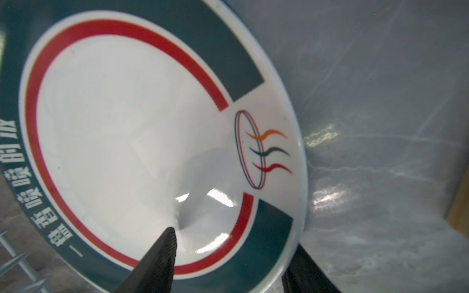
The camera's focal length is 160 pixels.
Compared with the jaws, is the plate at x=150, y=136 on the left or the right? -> Left.
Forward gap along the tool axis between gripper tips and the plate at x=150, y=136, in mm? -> About 20 millimeters.
